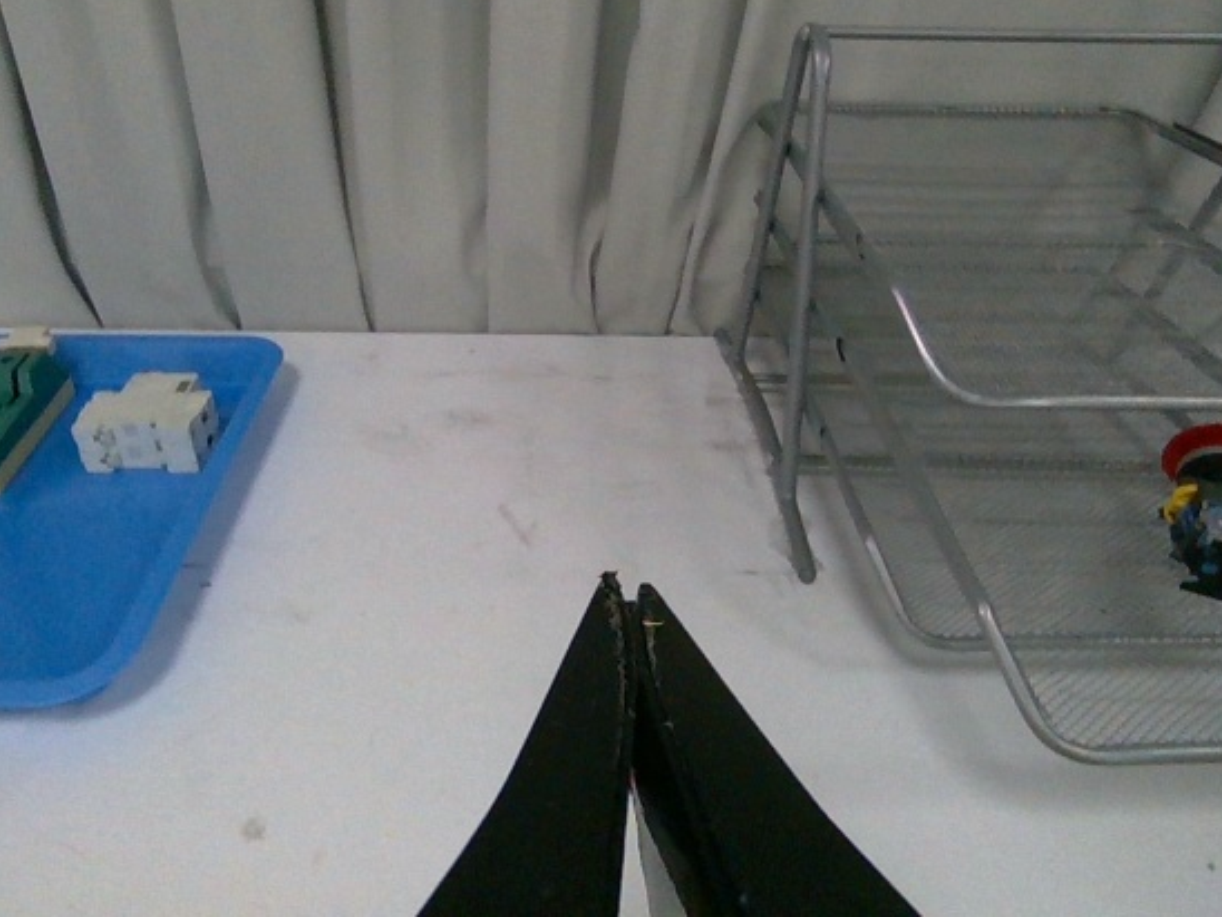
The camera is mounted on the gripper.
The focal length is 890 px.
need width of the white component seen at 146,427
A rough figure will do. -> about 3 in
